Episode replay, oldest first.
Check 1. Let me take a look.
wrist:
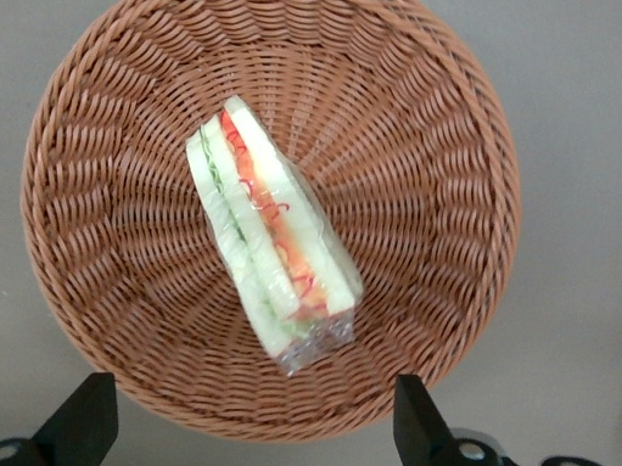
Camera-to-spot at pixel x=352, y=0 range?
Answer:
Estimated at 245mm.
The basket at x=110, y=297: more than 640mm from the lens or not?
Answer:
Nope
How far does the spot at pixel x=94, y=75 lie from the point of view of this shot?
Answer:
Around 259mm.
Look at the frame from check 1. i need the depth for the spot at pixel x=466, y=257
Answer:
It's 298mm away.
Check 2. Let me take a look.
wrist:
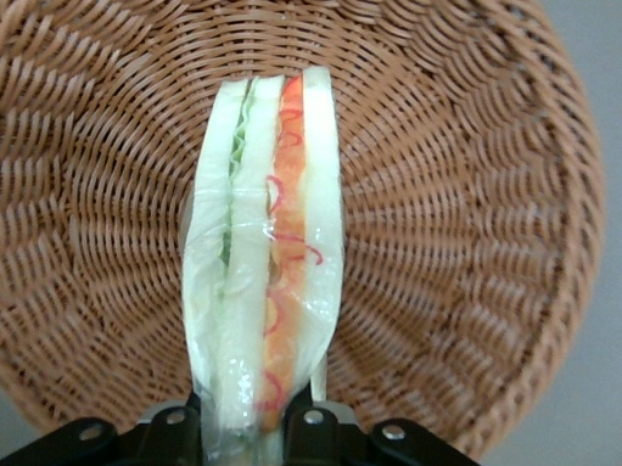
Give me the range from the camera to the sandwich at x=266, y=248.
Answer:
Looks like 145mm.
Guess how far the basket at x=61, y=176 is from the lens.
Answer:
Maybe 242mm.
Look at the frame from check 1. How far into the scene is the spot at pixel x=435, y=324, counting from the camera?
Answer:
Roughly 307mm from the viewpoint.
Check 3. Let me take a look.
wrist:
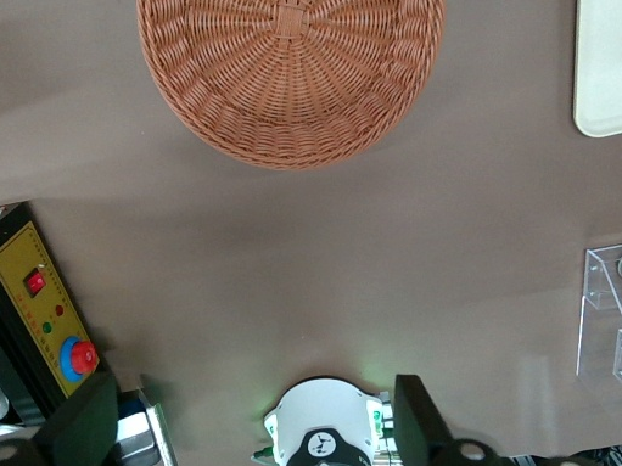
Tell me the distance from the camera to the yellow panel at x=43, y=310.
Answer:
The yellow panel at x=43, y=310 sits about 564mm away.
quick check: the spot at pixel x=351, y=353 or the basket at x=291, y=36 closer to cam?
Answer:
Looks like the basket at x=291, y=36.
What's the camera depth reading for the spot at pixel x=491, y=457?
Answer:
I'd estimate 104mm.
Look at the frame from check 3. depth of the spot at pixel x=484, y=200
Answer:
604mm or so.
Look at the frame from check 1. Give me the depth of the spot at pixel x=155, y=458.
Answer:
Somewhere near 377mm.
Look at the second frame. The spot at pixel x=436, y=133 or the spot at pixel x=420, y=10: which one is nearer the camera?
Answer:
The spot at pixel x=420, y=10 sits closer.
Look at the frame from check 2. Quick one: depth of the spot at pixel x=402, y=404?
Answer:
About 252mm.
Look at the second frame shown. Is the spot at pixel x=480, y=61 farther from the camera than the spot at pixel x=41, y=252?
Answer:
Nope
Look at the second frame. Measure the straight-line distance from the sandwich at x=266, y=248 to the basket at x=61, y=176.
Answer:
It comes to 156mm.
